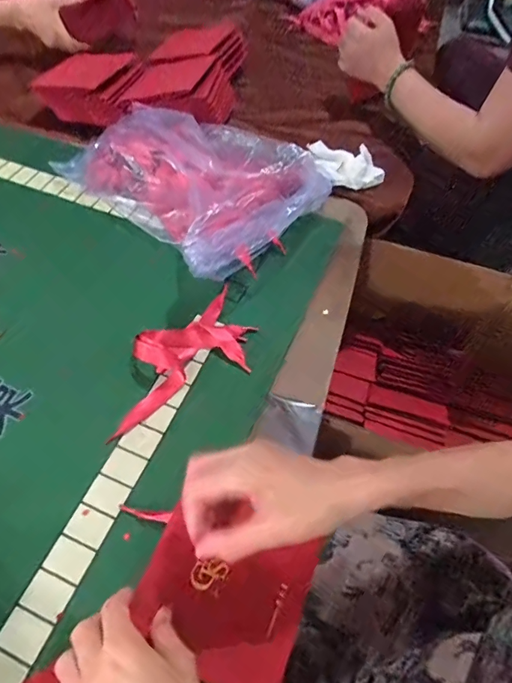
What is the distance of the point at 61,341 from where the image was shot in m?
0.558

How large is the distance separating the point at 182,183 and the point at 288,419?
38.3 cm

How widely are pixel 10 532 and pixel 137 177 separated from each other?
497 millimetres

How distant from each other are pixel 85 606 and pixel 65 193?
0.557 meters

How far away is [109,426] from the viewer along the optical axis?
1.915 feet

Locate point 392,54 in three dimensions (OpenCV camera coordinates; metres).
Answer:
(0.235, -0.495, 0.730)

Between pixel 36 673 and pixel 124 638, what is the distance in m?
0.107

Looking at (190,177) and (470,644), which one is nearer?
(470,644)

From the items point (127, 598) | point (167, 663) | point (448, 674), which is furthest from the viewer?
point (448, 674)

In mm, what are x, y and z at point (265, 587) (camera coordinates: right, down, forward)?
(8, 218, 376)

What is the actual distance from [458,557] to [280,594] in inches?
9.73

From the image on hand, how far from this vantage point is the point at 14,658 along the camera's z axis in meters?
0.349

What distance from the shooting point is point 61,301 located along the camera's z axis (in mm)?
553

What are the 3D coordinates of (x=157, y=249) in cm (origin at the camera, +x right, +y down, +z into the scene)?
(-13.1, -12.2, 56.1)

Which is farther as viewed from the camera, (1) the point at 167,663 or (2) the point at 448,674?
(2) the point at 448,674

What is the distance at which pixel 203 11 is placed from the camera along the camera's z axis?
3.830 feet

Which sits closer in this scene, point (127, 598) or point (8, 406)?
point (127, 598)

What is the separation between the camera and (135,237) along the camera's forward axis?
0.577 m

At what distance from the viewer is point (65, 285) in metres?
0.553

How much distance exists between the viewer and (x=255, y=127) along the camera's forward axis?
75.6cm

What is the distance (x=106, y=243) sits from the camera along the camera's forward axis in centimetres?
57.6

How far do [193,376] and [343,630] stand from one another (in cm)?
34.7

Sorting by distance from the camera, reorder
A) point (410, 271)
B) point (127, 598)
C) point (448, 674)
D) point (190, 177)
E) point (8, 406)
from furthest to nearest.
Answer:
point (410, 271) > point (190, 177) > point (8, 406) > point (448, 674) > point (127, 598)
